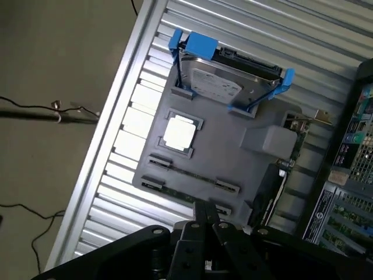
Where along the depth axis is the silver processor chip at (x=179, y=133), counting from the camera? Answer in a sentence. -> Along the camera's viewing axis, the silver processor chip at (x=179, y=133) is 13.7 inches out.
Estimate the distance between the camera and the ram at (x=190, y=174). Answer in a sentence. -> Measured from the camera, the ram at (x=190, y=174) is 14.2 inches away.
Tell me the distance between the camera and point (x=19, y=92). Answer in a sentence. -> Relative to the camera, point (x=19, y=92) sits at a depth of 48.9 inches.
